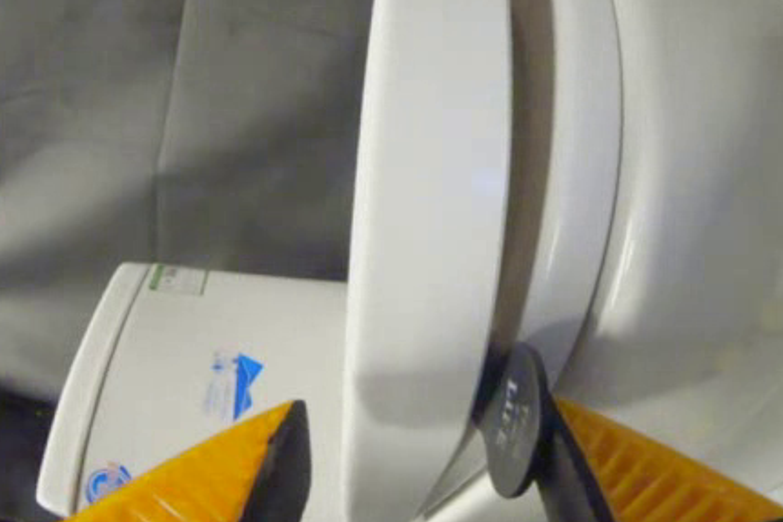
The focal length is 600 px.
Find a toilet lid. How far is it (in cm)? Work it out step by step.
Location: (434, 122)
Opposite edges: (354, 201), (504, 216)
Size in the image = sqrt((504 - 354)^2 + (216 - 201)^2) = 151 px
Actual size ≈ 3.4 cm
Depth = focal length * actual size / size in the image = 600 * 3.4 / 151 = 13.5 cm
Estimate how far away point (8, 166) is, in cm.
68.8
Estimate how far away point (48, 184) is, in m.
0.70
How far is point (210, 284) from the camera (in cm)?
56.6
